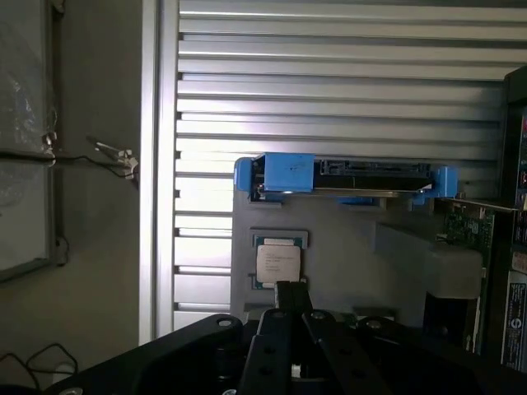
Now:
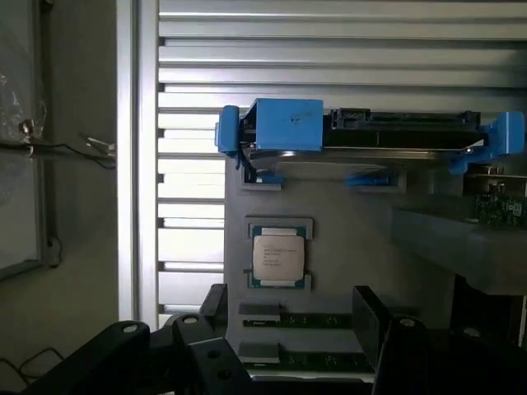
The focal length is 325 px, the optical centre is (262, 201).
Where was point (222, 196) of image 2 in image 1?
[231, 210]
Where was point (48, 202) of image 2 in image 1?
[57, 203]
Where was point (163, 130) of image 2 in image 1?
[180, 152]
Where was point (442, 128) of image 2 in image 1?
[402, 175]
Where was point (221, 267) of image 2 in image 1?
[228, 270]
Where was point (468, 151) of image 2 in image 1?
[421, 191]
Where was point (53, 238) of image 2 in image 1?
[61, 237]
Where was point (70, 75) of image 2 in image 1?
[80, 81]
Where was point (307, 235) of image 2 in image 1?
[303, 245]
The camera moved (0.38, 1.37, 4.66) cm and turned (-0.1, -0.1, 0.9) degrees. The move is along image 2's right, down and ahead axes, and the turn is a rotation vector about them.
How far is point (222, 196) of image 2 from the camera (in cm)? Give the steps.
Match in image 1: (231, 210)
Lens distortion: small
Corrected for the turn = (231, 210) rotated by (0.1, 0.1, -0.9) degrees = (232, 210)
Shift in y = 210 − 196 = 14 px
Pixels from centre = 210 − 201 = 9 px
Depth = (focal length × move down − pixels from centre × move ahead) ÷ shift = (325 × 1.37 − 9 × 4.66) ÷ 14 = (445.25 − 41.94) ÷ 14 = 403.31 ÷ 14 = 28.8 cm
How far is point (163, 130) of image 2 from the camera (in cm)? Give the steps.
Match in image 1: (180, 152)
Lens distortion: small
Corrected for the turn = (180, 152) rotated by (0.1, 0.1, -0.9) degrees = (180, 153)
Shift in y = 153 − 130 = 23 px
Pixels from centre = 153 − 201 = -48 px
Depth = (focal length × move down − pixels from centre × move ahead) ÷ shift = (325 × 1.37 − (-48) × 4.66) ÷ 23 = (445.25 − (-223.68)) ÷ 23 = 668.93 ÷ 23 = 29.1 cm
